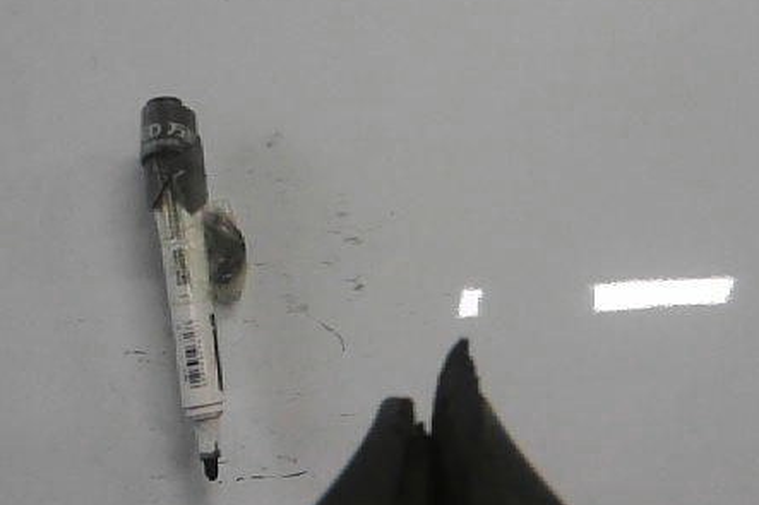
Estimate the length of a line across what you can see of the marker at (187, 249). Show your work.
True size: about 12.4 cm
Edge pixels: (162, 98), (219, 440)
Apparent size = sqrt((219 - 162)^2 + (440 - 98)^2) = 347 px
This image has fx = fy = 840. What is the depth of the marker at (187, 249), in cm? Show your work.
Distance from the camera = focal length * true size / apparent size = 840 * 12.4 / 347 = 30.0 cm
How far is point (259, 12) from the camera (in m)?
0.340
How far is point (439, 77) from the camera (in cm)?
33.9
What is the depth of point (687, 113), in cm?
34.1
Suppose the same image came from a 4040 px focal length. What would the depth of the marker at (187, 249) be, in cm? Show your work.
Distance from the camera = focal length * true size / apparent size = 4040 * 12.4 / 347 = 144.4 cm
